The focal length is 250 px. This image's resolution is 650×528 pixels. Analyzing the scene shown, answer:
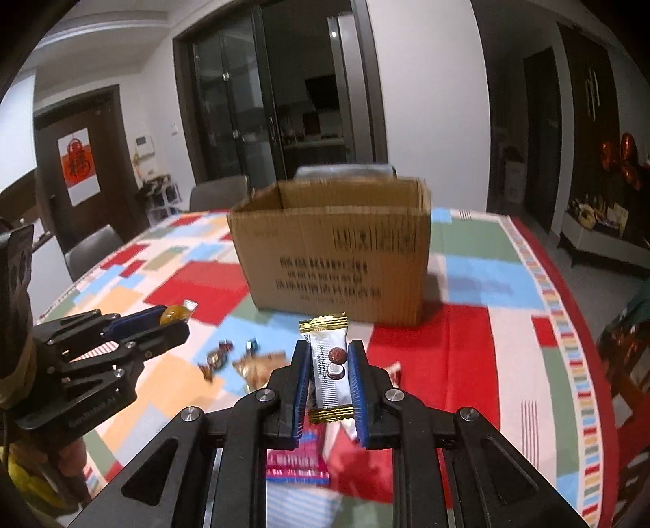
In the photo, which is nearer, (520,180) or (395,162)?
(395,162)

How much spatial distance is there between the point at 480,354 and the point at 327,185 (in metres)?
0.32

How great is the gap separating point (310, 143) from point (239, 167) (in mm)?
1870

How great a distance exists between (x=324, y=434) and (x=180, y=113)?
2.31m

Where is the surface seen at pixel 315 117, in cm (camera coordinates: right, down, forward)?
(-21.1, -254.1, 334.3)

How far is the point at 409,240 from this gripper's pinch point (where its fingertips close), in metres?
0.14

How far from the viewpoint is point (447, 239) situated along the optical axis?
48.2 centimetres

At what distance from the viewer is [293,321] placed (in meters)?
0.34

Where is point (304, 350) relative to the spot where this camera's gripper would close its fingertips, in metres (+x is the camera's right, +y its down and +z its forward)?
(-0.012, -0.004, -0.017)

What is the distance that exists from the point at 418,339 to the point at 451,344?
0.04 m

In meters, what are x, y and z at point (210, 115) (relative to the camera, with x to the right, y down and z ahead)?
(-0.948, -1.326, 1.532)

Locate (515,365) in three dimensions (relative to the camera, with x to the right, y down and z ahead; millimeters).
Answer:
(217, 100, 219)

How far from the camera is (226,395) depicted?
0.809 feet

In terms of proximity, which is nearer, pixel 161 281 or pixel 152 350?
pixel 152 350

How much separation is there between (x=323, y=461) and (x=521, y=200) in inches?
149.02

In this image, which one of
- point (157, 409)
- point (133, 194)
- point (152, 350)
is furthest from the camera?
point (133, 194)

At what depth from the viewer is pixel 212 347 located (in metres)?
0.31

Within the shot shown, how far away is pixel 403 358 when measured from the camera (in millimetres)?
265

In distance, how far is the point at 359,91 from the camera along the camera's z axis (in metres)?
1.21

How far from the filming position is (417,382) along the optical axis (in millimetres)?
235

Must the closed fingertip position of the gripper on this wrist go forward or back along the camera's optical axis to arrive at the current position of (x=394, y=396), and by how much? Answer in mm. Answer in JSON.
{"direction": "back", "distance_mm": 52}

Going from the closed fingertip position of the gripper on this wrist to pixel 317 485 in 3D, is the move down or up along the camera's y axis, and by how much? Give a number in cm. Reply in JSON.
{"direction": "down", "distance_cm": 13.8}

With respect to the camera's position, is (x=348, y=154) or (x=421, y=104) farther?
(x=348, y=154)

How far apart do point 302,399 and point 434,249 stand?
439 mm

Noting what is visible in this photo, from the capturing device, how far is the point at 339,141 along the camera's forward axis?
308.4 centimetres

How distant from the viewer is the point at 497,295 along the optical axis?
32.1 cm

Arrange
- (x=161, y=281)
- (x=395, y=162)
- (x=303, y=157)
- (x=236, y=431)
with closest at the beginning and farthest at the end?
(x=236, y=431) < (x=161, y=281) < (x=395, y=162) < (x=303, y=157)
